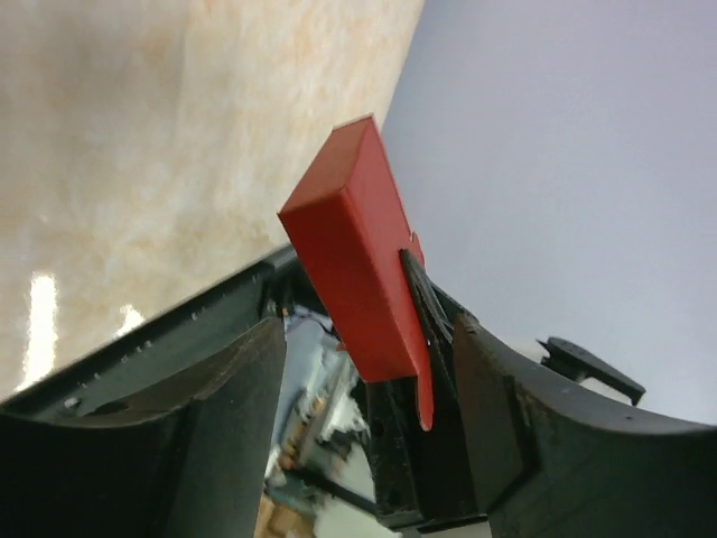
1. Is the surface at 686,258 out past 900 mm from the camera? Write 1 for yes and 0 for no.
0
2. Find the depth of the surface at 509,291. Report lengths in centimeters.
The depth is 81.7 cm.
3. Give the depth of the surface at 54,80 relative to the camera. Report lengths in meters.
Approximately 0.175 m.
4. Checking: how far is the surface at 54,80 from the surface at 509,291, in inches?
I get 30.1 in.
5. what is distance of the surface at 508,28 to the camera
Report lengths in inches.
27.3 in, roughly.
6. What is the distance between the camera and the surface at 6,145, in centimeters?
I'd estimate 16.7 cm.
